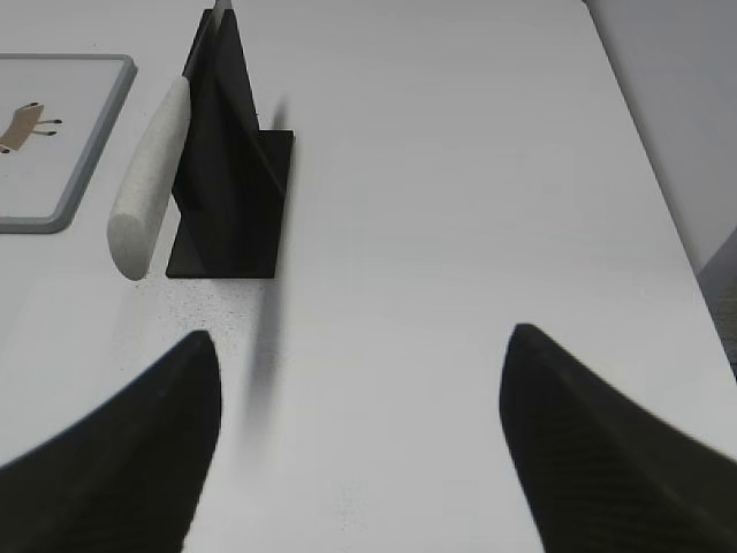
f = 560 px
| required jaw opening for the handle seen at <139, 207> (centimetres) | 2.3 |
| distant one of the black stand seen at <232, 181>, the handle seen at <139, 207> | black stand |
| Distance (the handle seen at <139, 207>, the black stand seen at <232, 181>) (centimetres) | 14.7 |
